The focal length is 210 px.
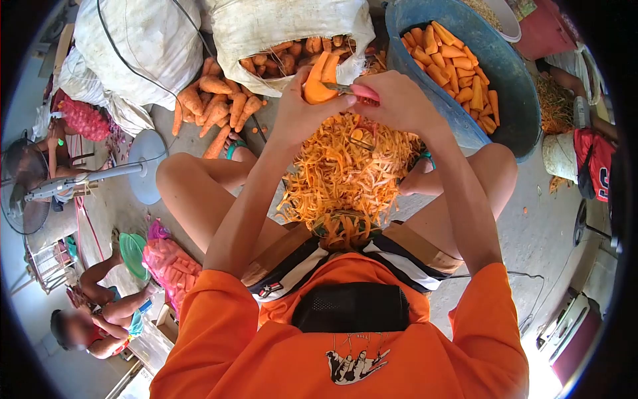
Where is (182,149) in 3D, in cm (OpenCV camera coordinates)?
(-62.6, -24.8, 83.2)

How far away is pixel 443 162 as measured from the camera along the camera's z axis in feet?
0.797

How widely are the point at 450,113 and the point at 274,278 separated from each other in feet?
2.200

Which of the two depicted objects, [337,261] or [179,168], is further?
[337,261]

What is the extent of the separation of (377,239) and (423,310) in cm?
20.1

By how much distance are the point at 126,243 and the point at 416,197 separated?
5.698ft

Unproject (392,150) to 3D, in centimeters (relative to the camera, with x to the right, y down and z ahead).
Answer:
(27.7, -17.0, 64.7)

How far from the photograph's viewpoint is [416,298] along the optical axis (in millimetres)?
342

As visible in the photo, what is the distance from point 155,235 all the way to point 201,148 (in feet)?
1.870

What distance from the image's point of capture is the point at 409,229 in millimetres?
390

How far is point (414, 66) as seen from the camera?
0.402 meters

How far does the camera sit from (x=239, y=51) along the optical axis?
49.4 cm

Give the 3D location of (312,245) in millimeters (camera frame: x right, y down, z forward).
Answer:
(2, 103, 461)

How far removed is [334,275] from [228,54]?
69.1cm

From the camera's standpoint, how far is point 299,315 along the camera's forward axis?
0.335m

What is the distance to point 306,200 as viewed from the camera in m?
0.774

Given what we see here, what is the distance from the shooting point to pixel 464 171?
23.0 cm

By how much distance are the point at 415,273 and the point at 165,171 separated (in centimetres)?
50.6

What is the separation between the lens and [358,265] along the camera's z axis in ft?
1.237
